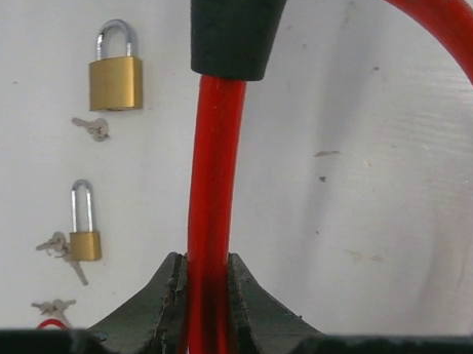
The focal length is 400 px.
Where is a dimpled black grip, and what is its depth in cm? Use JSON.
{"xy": [236, 15], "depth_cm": 9.1}
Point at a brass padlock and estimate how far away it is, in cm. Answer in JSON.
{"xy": [116, 77], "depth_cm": 31.7}
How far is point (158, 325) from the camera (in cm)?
8.0
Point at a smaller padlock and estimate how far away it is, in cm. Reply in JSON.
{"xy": [83, 241], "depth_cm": 35.9}
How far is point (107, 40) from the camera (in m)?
0.336
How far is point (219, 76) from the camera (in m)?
0.099
